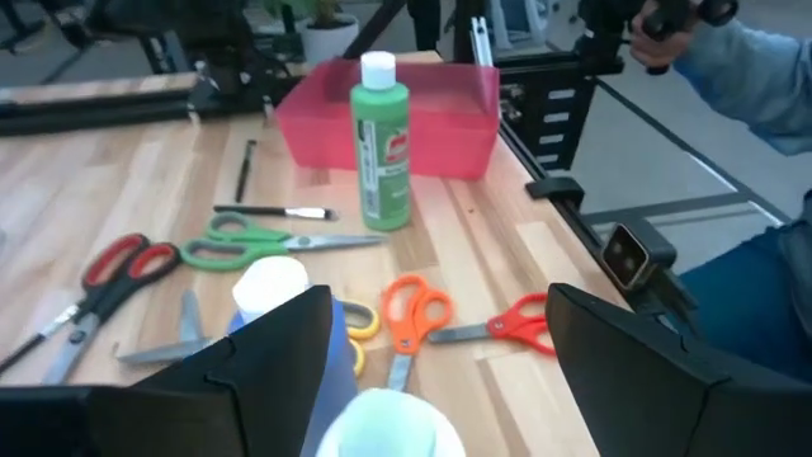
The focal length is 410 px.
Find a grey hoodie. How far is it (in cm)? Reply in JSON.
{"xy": [745, 65], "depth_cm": 64.0}
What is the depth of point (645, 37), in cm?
57.2
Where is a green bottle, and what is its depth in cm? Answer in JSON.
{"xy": [378, 95], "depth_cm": 33.6}
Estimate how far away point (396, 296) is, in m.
0.358
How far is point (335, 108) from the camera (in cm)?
60.4
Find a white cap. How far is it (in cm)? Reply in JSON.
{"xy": [378, 59], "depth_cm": 33.0}
